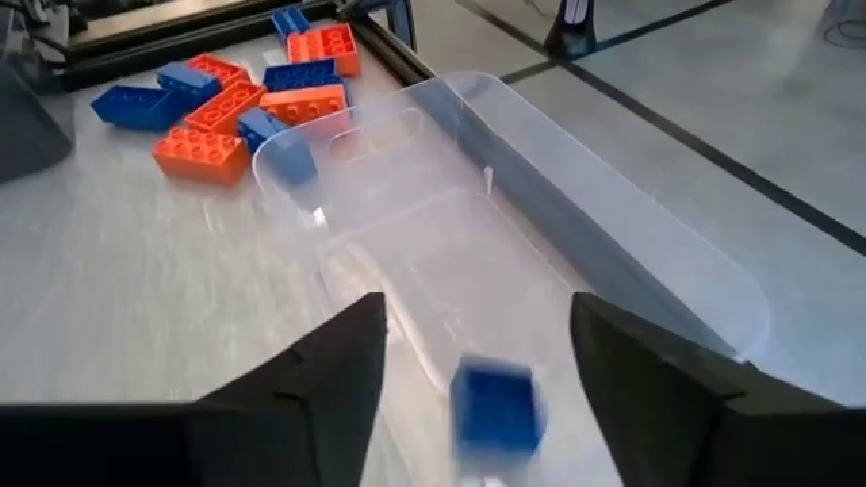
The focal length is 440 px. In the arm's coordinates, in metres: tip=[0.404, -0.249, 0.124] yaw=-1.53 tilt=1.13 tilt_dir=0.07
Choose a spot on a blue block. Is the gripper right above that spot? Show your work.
Blue block: pixel (493, 405)
Going straight down, the gripper lands at: (471, 470)
Offset right in the picture ~ 0.010 m
Offset up in the picture ~ 0.016 m
Picture right, in the arm's axes = (cos(yaw), sin(yaw)) = (cos(-1.53), sin(-1.53)) = (0.041, -0.999)
Picture up, in the arm's axes = (-sin(yaw), cos(yaw)) = (0.999, 0.041)
Move = offset right * picture right + offset up * picture up = 0.010 * (0.041, -0.999) + 0.016 * (0.999, 0.041) = (0.016, -0.009) m
Target = tip + move = (0.404, -0.249) + (0.016, -0.009) = (0.420, -0.258) m
Distance to move = sqrt(0.016**2 + (-0.009)**2) = 0.018 m
Lined up (within 0.02 m)? 0.018 < 0.02, so yes
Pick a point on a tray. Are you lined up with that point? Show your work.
Tray: pixel (609, 244)
Going straight down, the gripper lands at: (471, 470)
Offset right in the picture ~ 0.078 m
Offset up in the picture ~ 0.100 m
Picture right, in the arm's axes = (cos(yaw), sin(yaw)) = (cos(-1.53), sin(-1.53)) = (0.041, -0.999)
Picture up, in the arm's axes = (-sin(yaw), cos(yaw)) = (0.999, 0.041)
Move = offset right * picture right + offset up * picture up = 0.078 * (0.041, -0.999) + 0.100 * (0.999, 0.041) = (0.103, -0.074) m
Target = tip + move = (0.404, -0.249) + (0.103, -0.074) = (0.507, -0.323) m
Distance to move = sqrt(0.103**2 + (-0.074)**2) = 0.127 m
Lined up (within 0.02 m)? 0.127 >= 0.02, so no
